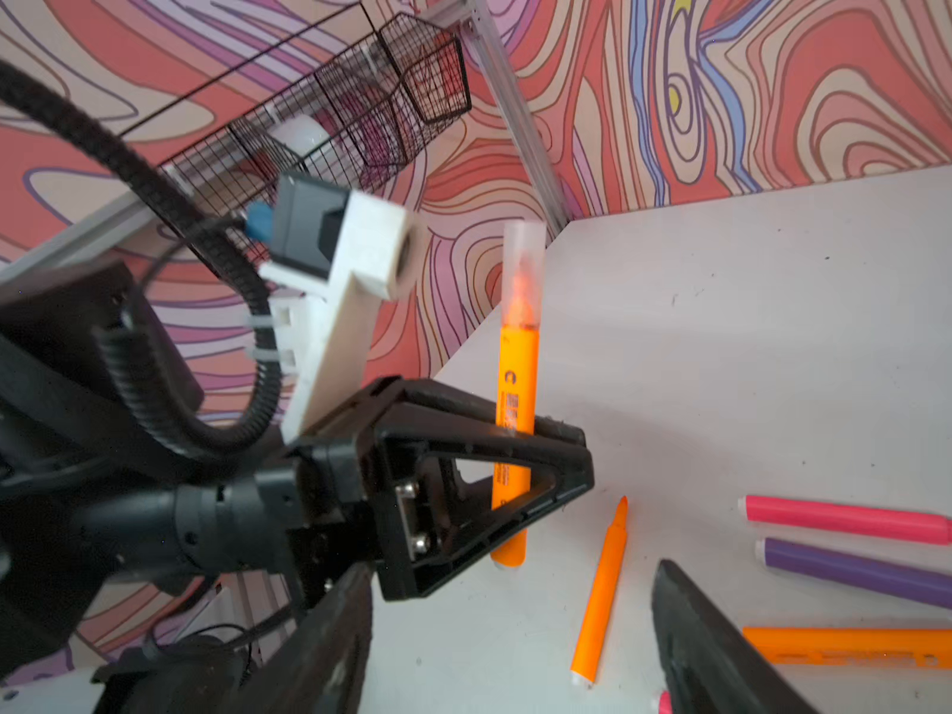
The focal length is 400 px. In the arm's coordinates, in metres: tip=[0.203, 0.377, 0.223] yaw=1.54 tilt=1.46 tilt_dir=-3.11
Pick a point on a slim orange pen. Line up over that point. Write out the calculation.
Slim orange pen: at (600, 594)
Going straight down, the gripper lands: below the picture
Error right in the picture ≈ -0.031 m
Error up in the picture ≈ 0.091 m
Picture right, in the arm's axes = (cos(yaw), sin(yaw)) = (cos(1.54), sin(1.54)) = (0.031, 1.000)
Picture up, in the arm's axes = (-sin(yaw), cos(yaw)) = (-1.000, 0.031)
Move = error right × picture right + error up × picture up = -0.031 × (0.031, 1.000) + 0.091 × (-1.000, 0.031) = (-0.092, -0.028) m
New position = tip + move = (0.203, 0.377) + (-0.092, -0.028) = (0.111, 0.349) m
Distance to move = √((-0.092)² + (-0.028)²) = 0.096 m
Lined up to begin with (within 0.02 m)? 0.096 ≥ 0.02, so no
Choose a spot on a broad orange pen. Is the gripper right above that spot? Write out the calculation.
Broad orange pen: at (884, 646)
Going straight down, the gripper lands: below the picture
Error right in the picture ≈ 0.104 m
Error up in the picture ≈ 0.035 m
Picture right, in the arm's axes = (cos(yaw), sin(yaw)) = (cos(1.54), sin(1.54)) = (0.031, 1.000)
Picture up, in the arm's axes = (-sin(yaw), cos(yaw)) = (-1.000, 0.031)
Move = error right × picture right + error up × picture up = 0.104 × (0.031, 1.000) + 0.035 × (-1.000, 0.031) = (-0.032, 0.105) m
New position = tip + move = (0.203, 0.377) + (-0.032, 0.105) = (0.171, 0.482) m
Distance to move = √((-0.032)² + 0.105²) = 0.110 m
Lined up (within 0.02 m)? 0.110 ≥ 0.02, so no
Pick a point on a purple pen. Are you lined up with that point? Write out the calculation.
Purple pen: at (910, 583)
Going straight down, the gripper lands: below the picture
Error right in the picture ≈ 0.130 m
Error up in the picture ≈ 0.057 m
Picture right, in the arm's axes = (cos(yaw), sin(yaw)) = (cos(1.54), sin(1.54)) = (0.031, 1.000)
Picture up, in the arm's axes = (-sin(yaw), cos(yaw)) = (-1.000, 0.031)
Move = error right × picture right + error up × picture up = 0.130 × (0.031, 1.000) + 0.057 × (-1.000, 0.031) = (-0.053, 0.132) m
New position = tip + move = (0.203, 0.377) + (-0.053, 0.132) = (0.150, 0.509) m
Distance to move = √((-0.053)² + 0.132²) = 0.142 m
Lined up (within 0.02 m)? 0.142 ≥ 0.02, so no
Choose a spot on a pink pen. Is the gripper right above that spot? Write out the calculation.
Pink pen: at (872, 519)
Going straight down, the gripper lands: below the picture
Error right in the picture ≈ 0.135 m
Error up in the picture ≈ 0.088 m
Picture right, in the arm's axes = (cos(yaw), sin(yaw)) = (cos(1.54), sin(1.54)) = (0.031, 1.000)
Picture up, in the arm's axes = (-sin(yaw), cos(yaw)) = (-1.000, 0.031)
Move = error right × picture right + error up × picture up = 0.135 × (0.031, 1.000) + 0.088 × (-1.000, 0.031) = (-0.084, 0.138) m
New position = tip + move = (0.203, 0.377) + (-0.084, 0.138) = (0.119, 0.515) m
Distance to move = √((-0.084)² + 0.138²) = 0.162 m
Lined up (within 0.02 m)? 0.162 ≥ 0.02, so no
